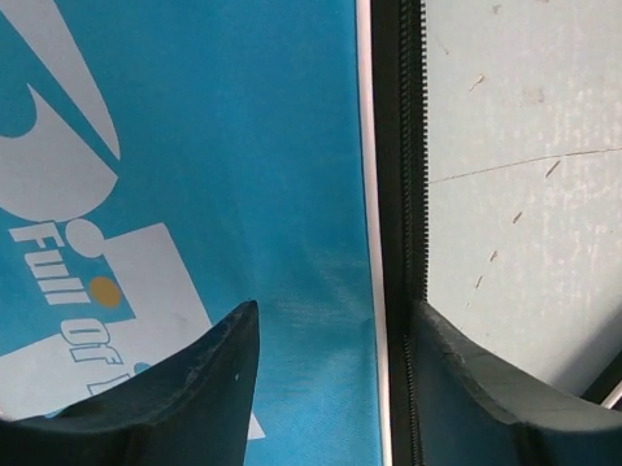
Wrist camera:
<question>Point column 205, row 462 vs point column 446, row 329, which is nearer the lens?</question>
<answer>point column 205, row 462</answer>
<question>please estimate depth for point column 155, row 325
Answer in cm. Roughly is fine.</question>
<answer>17</answer>
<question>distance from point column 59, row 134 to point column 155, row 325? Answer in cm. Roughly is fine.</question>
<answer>7</answer>
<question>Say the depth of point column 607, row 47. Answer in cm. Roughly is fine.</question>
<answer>14</answer>
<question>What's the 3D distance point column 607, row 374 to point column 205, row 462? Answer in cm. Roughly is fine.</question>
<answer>16</answer>
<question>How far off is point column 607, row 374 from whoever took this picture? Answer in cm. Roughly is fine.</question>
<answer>18</answer>
